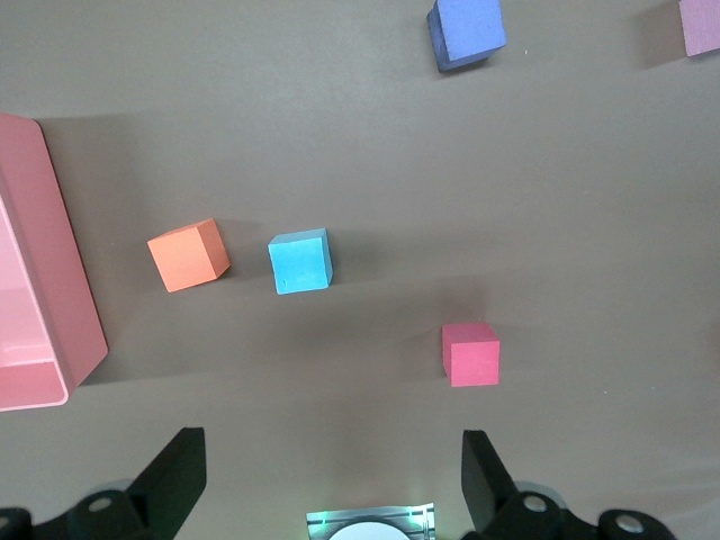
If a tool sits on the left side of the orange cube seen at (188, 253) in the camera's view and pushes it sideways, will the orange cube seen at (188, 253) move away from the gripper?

no

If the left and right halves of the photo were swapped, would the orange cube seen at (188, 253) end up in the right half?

yes

